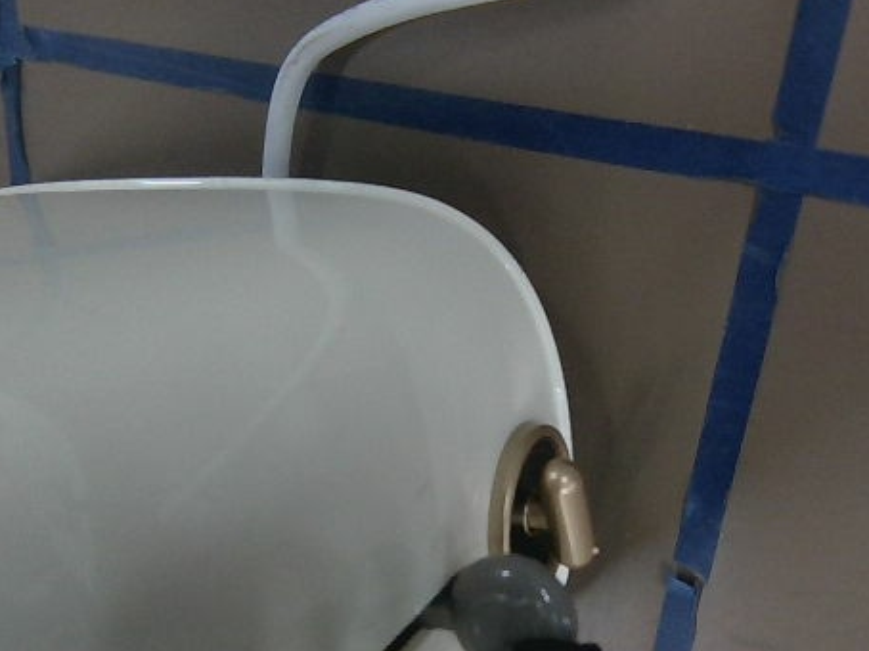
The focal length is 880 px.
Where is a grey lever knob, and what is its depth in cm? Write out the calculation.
Pixel: (567, 508)
Opposite edges: (492, 493), (587, 503)
Size in pixels = √((587 - 492)² + (503 - 493)²) = 96 px
Actual size ≈ 2.1 cm
Distance from the camera = focal length · actual size / size in pixels = 880 · 2.1 / 96 = 19.2 cm
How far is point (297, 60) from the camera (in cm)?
22.9
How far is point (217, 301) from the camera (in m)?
0.142
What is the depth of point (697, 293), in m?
0.206
